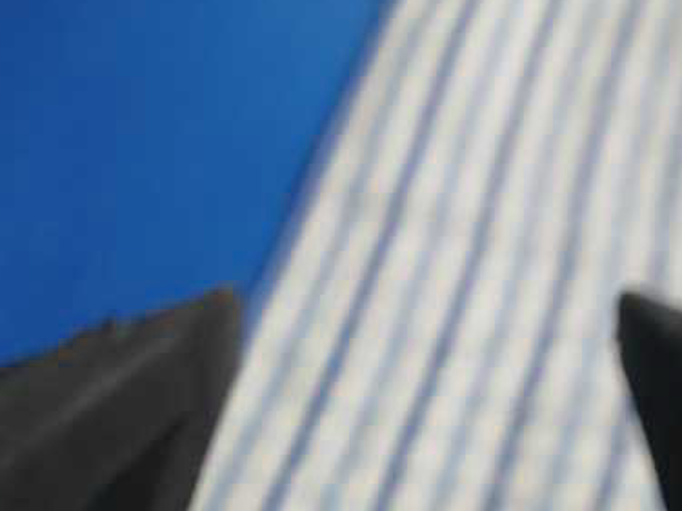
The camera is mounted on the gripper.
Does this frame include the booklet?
no
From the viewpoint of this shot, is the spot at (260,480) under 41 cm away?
yes
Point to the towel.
(621,206)
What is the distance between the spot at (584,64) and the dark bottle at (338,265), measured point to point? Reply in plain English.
I'd need a view that shows the dark bottle, and this one doesn't.
